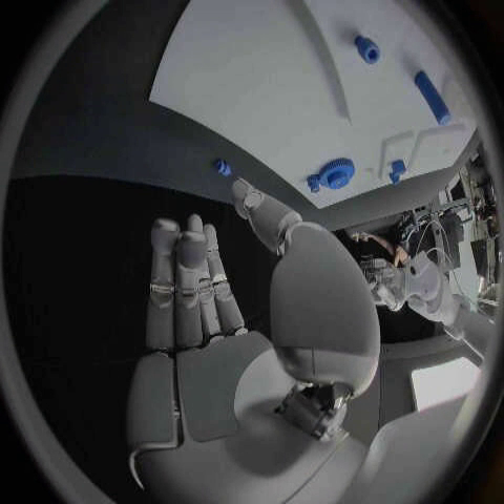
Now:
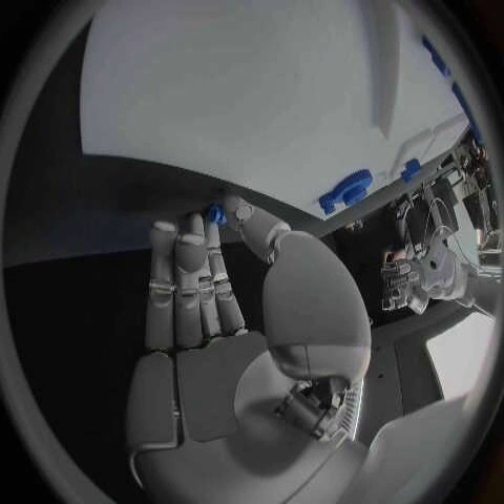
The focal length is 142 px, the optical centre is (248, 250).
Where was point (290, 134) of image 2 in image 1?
[273, 116]
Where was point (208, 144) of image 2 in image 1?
[222, 114]
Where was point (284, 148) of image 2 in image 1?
[270, 125]
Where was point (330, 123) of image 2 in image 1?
[302, 111]
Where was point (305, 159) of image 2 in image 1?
[287, 136]
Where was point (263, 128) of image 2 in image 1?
[254, 110]
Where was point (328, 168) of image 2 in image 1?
[310, 148]
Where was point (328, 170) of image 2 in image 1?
[310, 150]
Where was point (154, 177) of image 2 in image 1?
[186, 128]
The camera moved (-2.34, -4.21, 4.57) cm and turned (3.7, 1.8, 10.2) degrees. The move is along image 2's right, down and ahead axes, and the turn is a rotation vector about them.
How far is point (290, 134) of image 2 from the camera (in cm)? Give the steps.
In image 1: (273, 116)
Lens distortion: too large to triangulate
Depth ≈ 7.5 cm
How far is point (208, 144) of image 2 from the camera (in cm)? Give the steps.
In image 1: (222, 114)
Lens distortion: too large to triangulate
Depth ≈ 6.7 cm
